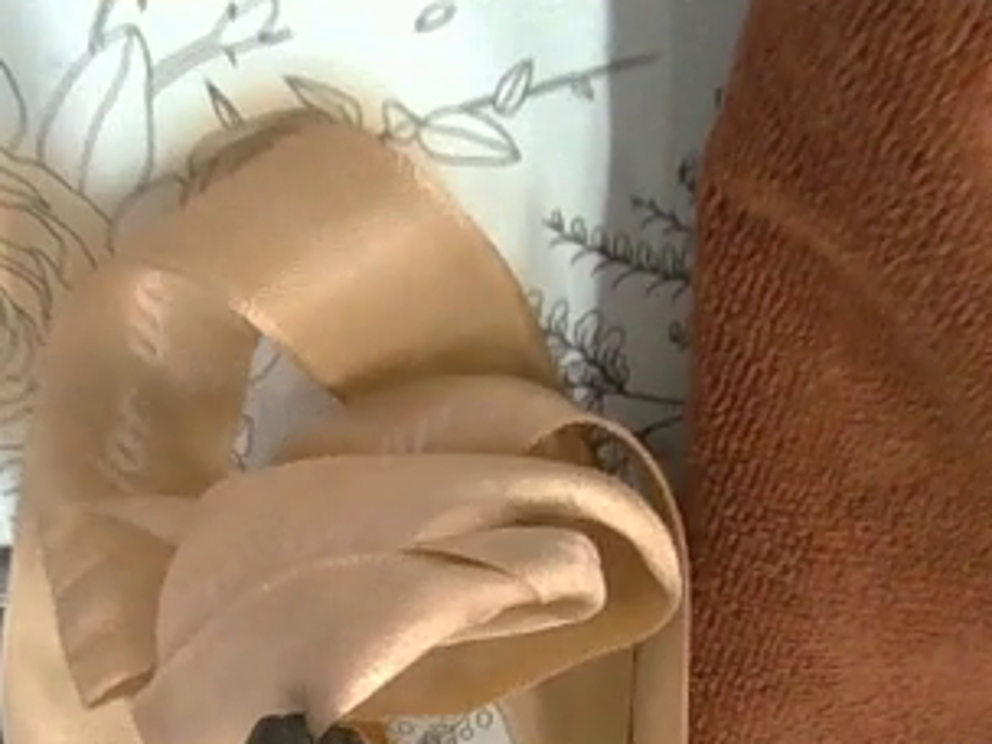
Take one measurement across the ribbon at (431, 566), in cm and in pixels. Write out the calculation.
Actual size ≈ 8.4 cm
Endpoints: (14, 566), (683, 566)
Size in pixels = 683 - 14 = 669 px
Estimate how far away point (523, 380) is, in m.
0.172
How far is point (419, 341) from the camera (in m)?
0.164
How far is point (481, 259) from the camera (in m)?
0.163
